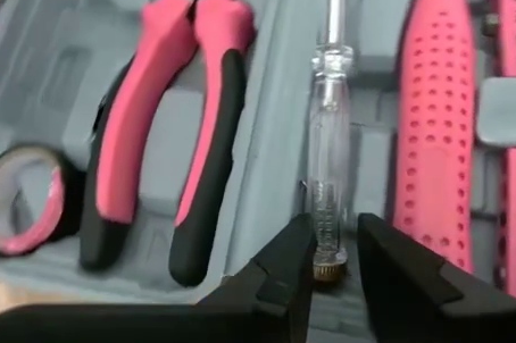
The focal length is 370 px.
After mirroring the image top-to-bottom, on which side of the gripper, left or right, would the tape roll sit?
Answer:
left
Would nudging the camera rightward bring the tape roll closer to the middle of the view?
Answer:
no
